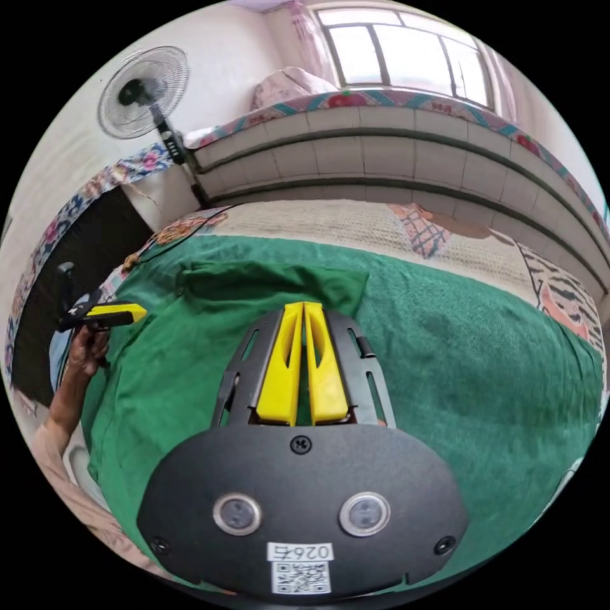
### Distance of the point at (x=424, y=429) from the lens?
Options: 10.6 centimetres | 15.3 centimetres
15.3 centimetres

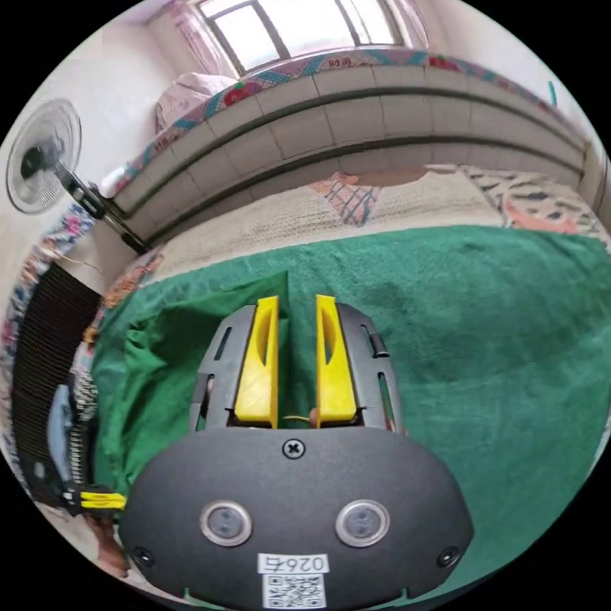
### Distance of the point at (x=331, y=417) from the lens?
Options: 3.4 centimetres | 6.1 centimetres
6.1 centimetres

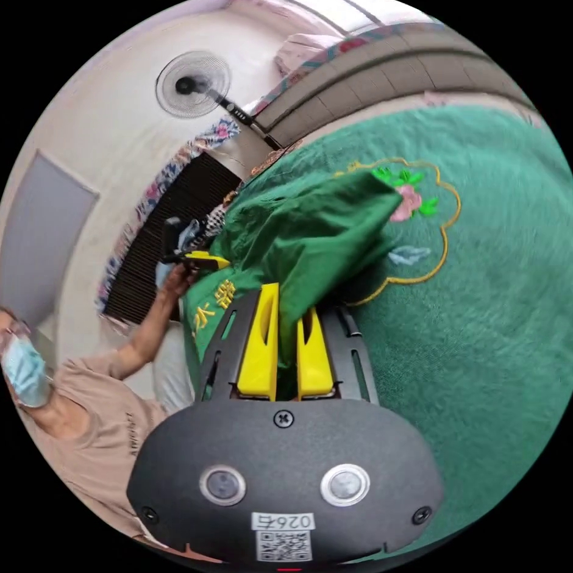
### Distance of the point at (x=418, y=286) from the lens?
Options: 15.8 centimetres | 11.0 centimetres
15.8 centimetres

